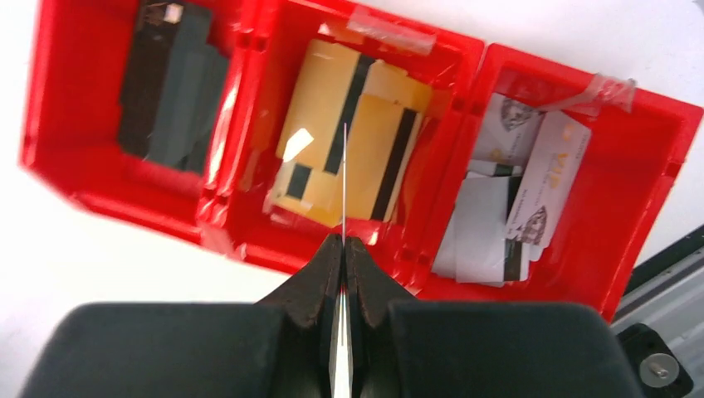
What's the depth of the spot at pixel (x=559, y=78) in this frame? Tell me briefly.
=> Along the camera's viewing axis, the spot at pixel (x=559, y=78) is 0.184 m out.
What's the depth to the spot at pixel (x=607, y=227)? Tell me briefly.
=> From the viewpoint of this photo, the spot at pixel (x=607, y=227) is 0.217 m away.
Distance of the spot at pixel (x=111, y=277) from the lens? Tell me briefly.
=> Measured from the camera, the spot at pixel (x=111, y=277) is 0.308 m away.
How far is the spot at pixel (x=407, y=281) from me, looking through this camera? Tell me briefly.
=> The distance from the camera to the spot at pixel (x=407, y=281) is 0.207 m.
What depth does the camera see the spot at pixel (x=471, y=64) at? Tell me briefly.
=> The spot at pixel (x=471, y=64) appears at a camera distance of 0.187 m.
